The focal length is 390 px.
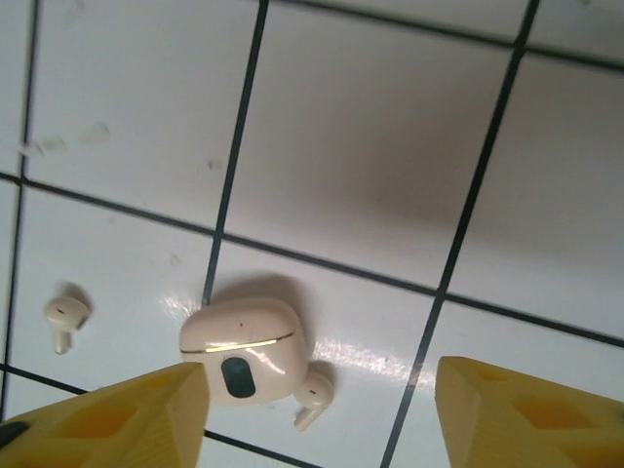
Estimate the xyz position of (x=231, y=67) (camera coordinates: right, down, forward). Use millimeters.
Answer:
(-33, -70, 159)

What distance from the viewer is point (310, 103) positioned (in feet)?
0.514

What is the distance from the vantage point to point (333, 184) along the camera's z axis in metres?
0.161

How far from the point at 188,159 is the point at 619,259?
181 millimetres

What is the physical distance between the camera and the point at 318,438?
182mm

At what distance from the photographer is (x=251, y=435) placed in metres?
0.187

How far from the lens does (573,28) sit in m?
0.139

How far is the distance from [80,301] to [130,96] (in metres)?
0.100

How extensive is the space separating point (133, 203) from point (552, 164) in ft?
0.581

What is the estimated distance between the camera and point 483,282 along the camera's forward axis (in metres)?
0.159

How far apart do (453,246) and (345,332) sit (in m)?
0.060

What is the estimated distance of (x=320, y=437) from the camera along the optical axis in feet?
0.597

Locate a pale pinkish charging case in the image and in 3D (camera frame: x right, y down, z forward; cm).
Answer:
[244,349], at (-2.7, 4.5, 15.4)

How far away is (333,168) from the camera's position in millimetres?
160

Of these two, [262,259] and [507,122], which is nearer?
[507,122]

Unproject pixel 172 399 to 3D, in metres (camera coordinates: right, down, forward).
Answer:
(-0.027, 0.031, 0.074)

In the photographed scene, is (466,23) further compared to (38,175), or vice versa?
(38,175)

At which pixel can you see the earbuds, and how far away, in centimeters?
[314,392], 16.7 centimeters
